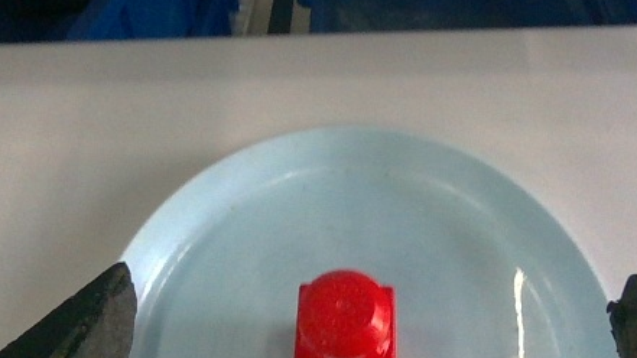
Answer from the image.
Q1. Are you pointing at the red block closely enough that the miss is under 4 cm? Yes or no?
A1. No.

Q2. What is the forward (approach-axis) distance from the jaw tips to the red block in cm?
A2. 4.2 cm.

